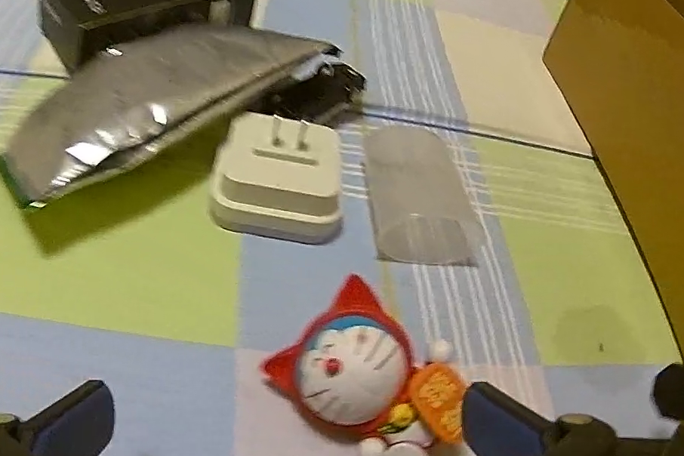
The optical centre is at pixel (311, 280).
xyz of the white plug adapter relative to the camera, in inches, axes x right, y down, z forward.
(-0.2, -1.2, 10.2)
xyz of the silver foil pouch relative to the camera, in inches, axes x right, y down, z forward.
(-2.4, -2.5, 9.9)
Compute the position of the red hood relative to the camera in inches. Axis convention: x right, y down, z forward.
(0.9, 0.7, 8.1)
